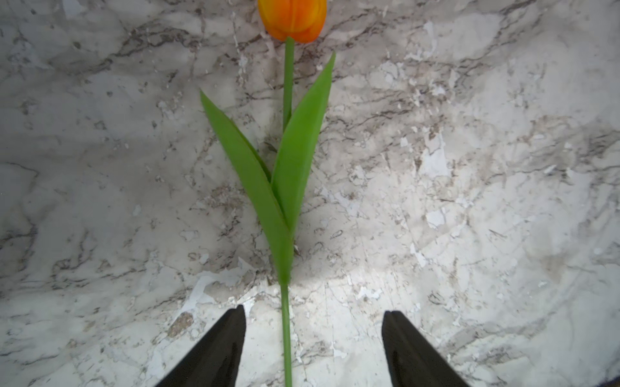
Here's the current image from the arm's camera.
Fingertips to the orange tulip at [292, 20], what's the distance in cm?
12.7 cm
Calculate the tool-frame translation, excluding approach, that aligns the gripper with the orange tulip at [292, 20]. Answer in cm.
left: 1.0 cm, up: 11.1 cm
